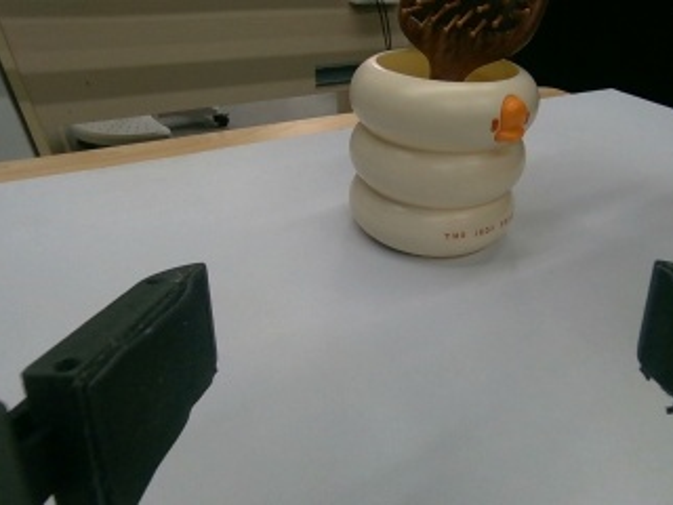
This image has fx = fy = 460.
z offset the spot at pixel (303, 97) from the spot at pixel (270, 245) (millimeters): 1378
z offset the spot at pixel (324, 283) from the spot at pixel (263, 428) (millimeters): 72
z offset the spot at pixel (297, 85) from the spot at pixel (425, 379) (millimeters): 1291
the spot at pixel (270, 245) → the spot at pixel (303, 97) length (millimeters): 1486
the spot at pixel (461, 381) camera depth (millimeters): 191
